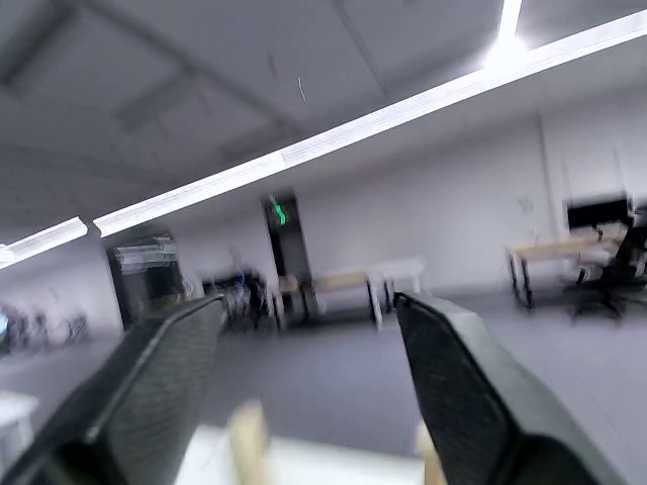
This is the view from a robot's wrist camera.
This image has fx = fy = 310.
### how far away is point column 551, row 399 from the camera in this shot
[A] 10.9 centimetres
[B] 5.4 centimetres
B

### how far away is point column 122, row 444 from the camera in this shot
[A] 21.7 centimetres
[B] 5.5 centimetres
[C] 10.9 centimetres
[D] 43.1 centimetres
B

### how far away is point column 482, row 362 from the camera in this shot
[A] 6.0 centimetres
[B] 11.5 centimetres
A

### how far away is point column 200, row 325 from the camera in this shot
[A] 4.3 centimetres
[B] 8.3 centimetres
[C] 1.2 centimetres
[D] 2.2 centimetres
B

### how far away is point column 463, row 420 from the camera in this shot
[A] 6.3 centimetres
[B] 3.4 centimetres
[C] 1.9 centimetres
A

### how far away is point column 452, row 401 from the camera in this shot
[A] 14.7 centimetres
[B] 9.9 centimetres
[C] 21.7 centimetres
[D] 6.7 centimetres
D

